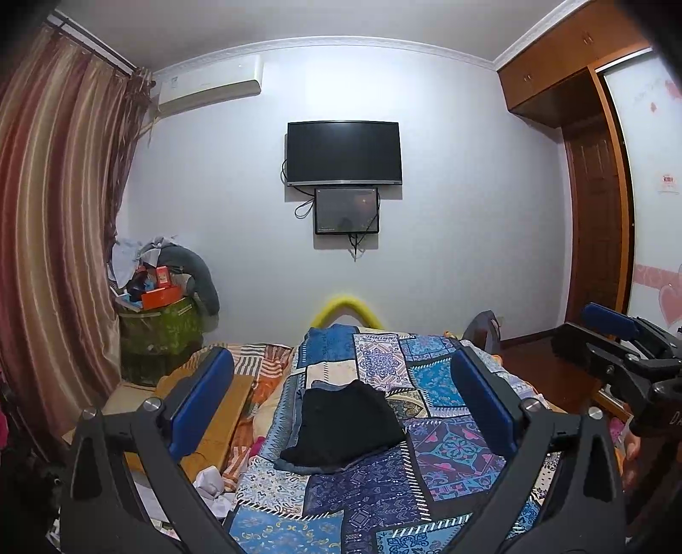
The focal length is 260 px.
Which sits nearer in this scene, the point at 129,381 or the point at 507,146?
the point at 129,381

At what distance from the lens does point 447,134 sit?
1605 millimetres

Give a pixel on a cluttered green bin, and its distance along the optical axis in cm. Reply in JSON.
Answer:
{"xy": [160, 333], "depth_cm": 123.6}

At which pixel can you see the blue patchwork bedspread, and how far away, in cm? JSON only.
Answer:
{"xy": [443, 465], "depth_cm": 35.9}

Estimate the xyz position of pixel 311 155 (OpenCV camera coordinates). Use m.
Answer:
(-0.196, -0.746, 1.520)

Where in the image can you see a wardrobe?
[597,179]

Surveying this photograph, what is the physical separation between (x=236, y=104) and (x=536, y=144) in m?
2.502

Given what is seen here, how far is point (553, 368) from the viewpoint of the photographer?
143.1 cm

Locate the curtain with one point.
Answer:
(56, 239)

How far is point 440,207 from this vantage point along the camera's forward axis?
1.691m

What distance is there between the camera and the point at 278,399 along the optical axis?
0.742m

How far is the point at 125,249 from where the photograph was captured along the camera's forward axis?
142.2cm

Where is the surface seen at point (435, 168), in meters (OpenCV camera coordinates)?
(0.650, -0.738, 1.644)

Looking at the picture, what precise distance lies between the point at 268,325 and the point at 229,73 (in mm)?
1835

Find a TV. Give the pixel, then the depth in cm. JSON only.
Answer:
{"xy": [343, 154], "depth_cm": 153.0}

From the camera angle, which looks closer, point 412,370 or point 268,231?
point 412,370

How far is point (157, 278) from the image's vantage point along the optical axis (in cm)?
126.6

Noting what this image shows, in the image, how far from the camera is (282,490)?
35.7 cm

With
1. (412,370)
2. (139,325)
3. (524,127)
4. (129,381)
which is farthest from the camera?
(524,127)

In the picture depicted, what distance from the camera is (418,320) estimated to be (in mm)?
1814

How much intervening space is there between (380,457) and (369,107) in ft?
6.200

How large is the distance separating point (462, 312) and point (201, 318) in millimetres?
1933
